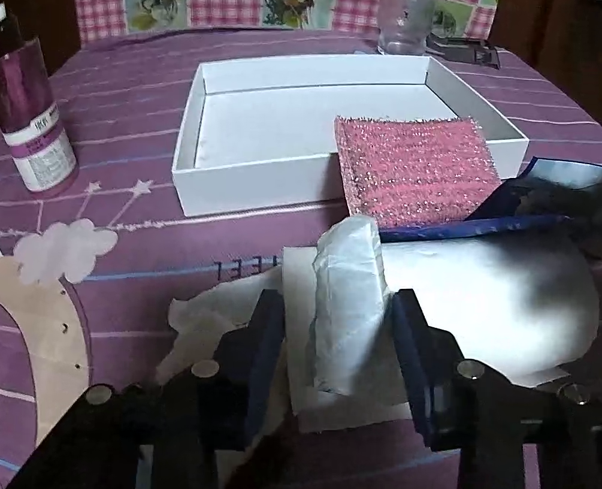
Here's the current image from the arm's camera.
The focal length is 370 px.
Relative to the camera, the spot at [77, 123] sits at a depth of 35.4 cm.
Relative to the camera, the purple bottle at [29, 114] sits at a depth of 21.5 cm.
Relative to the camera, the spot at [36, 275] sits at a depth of 21.0 cm.
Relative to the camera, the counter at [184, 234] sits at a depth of 23.8 cm.
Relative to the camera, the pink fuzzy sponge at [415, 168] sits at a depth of 20.1 cm.
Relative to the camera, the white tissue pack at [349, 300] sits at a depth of 11.6 cm.
